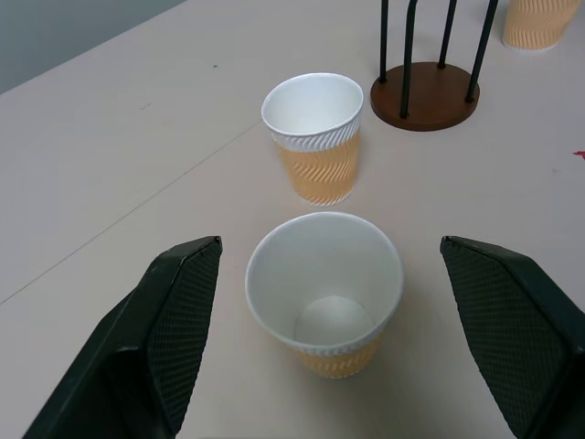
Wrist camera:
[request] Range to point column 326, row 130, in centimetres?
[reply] 23.7 centimetres
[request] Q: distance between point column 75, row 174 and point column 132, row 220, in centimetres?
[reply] 12.5 centimetres
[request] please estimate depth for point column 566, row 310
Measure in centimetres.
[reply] 6.3 centimetres
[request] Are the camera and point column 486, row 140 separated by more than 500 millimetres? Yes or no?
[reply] No
